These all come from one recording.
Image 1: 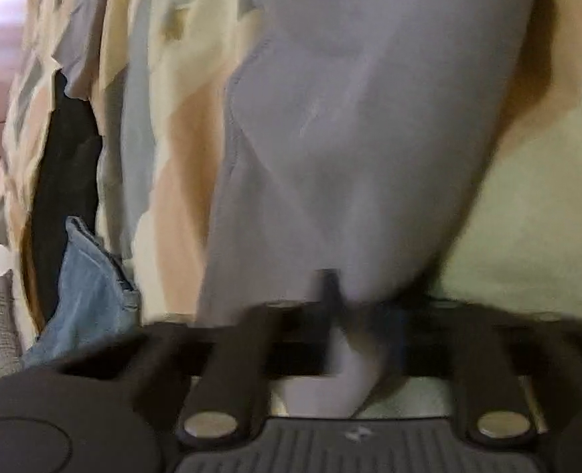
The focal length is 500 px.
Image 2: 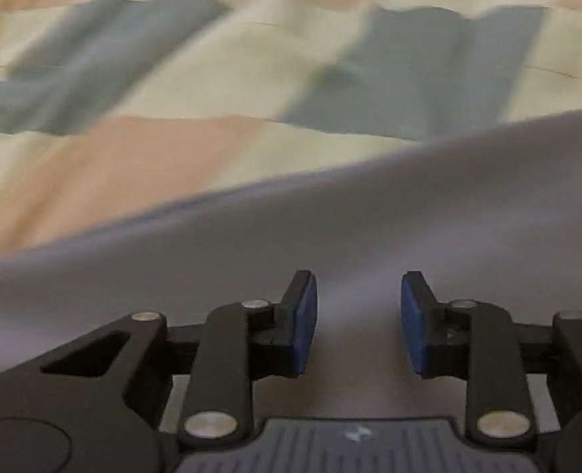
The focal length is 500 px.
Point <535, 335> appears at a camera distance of 9cm.
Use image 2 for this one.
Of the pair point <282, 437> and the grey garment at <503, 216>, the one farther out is the grey garment at <503, 216>.
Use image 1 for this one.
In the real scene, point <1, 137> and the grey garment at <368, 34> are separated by 209cm, point to point.
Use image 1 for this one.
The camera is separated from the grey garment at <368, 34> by 12cm.
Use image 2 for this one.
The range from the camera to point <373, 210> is 23cm.
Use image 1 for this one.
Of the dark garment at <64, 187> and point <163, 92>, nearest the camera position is point <163, 92>.
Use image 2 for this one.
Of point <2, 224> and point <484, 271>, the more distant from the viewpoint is point <2, 224>.
